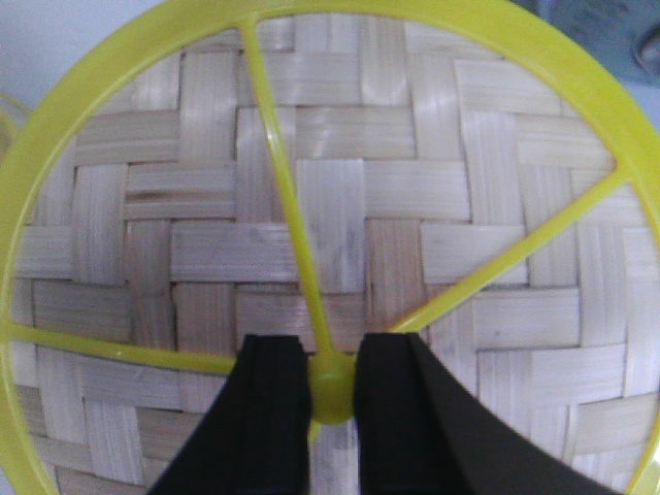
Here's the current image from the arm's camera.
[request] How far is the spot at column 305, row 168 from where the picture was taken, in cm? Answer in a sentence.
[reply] The spot at column 305, row 168 sits 13.2cm from the camera.
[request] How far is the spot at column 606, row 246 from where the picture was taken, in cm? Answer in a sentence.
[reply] The spot at column 606, row 246 sits 13.8cm from the camera.
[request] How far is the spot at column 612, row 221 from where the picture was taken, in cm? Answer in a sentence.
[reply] The spot at column 612, row 221 sits 13.9cm from the camera.
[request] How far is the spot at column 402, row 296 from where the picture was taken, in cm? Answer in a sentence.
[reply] The spot at column 402, row 296 sits 13.2cm from the camera.
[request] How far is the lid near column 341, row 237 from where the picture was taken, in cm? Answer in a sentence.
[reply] The lid near column 341, row 237 sits 13.2cm from the camera.
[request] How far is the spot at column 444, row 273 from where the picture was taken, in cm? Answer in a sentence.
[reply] The spot at column 444, row 273 sits 13.4cm from the camera.
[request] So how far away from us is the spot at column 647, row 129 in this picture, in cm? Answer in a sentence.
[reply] The image puts the spot at column 647, row 129 at a depth of 14.0cm.
